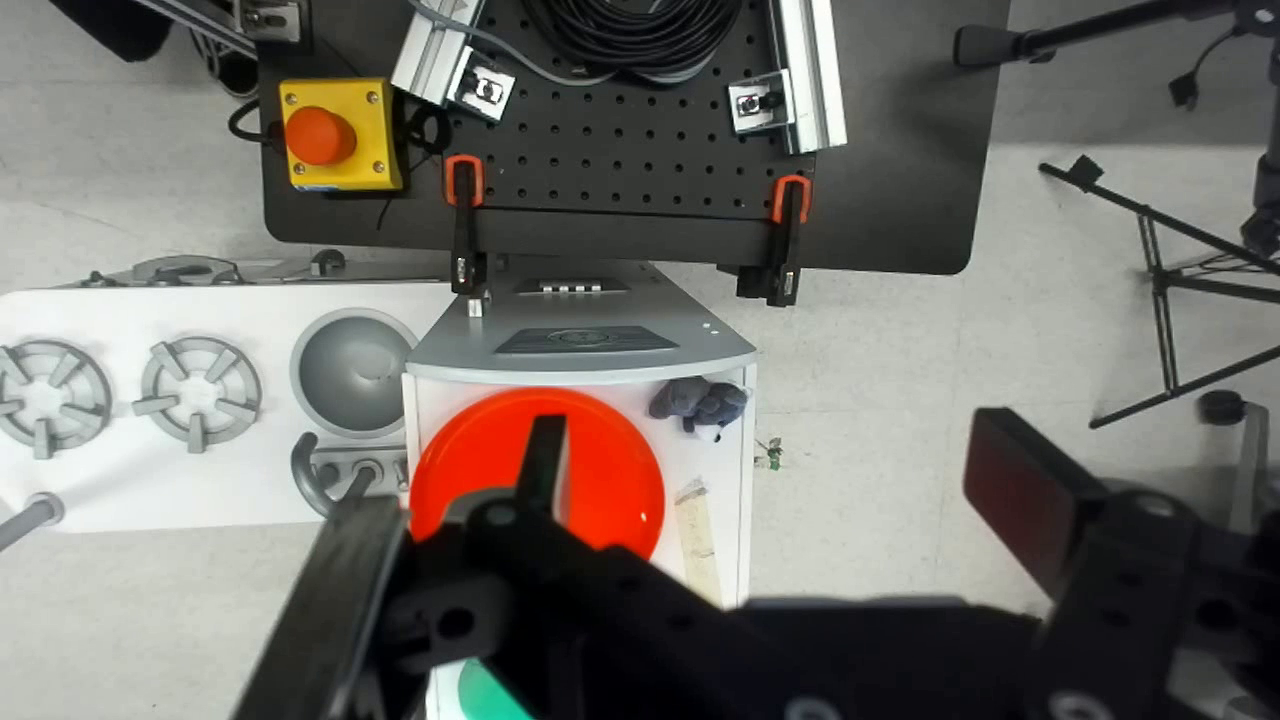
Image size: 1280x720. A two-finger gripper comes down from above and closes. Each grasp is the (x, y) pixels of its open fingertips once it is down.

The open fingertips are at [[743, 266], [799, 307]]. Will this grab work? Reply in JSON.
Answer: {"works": true}

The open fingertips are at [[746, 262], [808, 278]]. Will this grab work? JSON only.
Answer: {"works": true}

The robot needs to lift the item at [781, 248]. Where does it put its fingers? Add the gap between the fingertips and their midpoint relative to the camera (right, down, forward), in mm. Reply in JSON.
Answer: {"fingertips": [[749, 237], [812, 250]], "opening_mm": 57, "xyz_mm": [120, -97, 616]}

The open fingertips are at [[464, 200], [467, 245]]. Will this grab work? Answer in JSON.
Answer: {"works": false, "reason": "too_narrow"}

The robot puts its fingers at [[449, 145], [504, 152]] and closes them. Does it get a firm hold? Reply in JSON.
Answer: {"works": false, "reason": "slips"}

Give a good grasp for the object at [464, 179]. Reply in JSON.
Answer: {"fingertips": [[443, 222], [488, 224]]}

